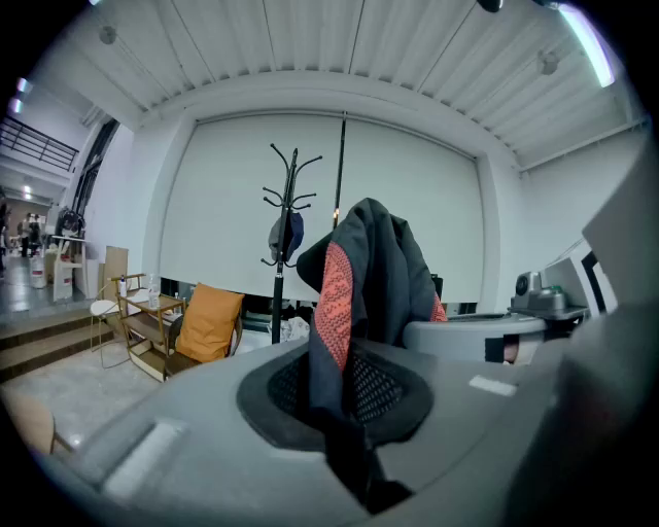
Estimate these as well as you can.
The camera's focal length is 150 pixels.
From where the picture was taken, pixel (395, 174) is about 1.258 meters away.
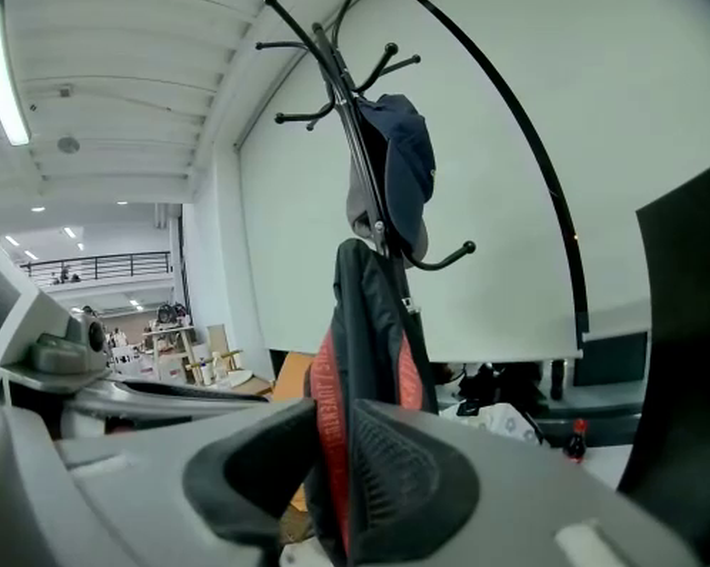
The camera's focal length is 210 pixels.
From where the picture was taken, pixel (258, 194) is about 1.391 meters away.
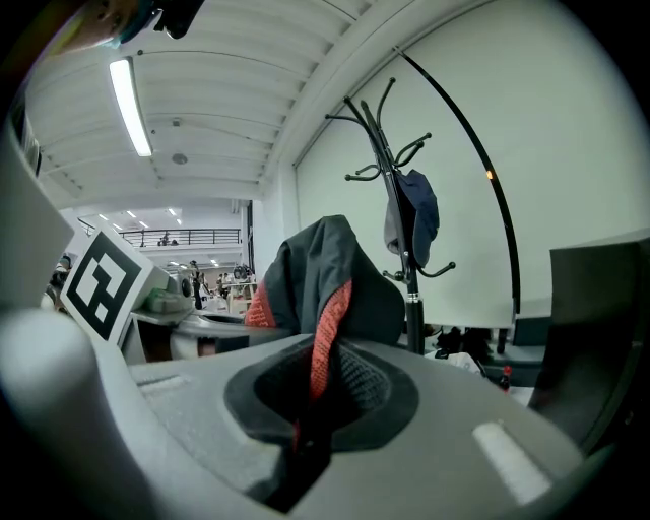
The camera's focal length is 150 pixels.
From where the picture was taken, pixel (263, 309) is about 0.135 meters away.
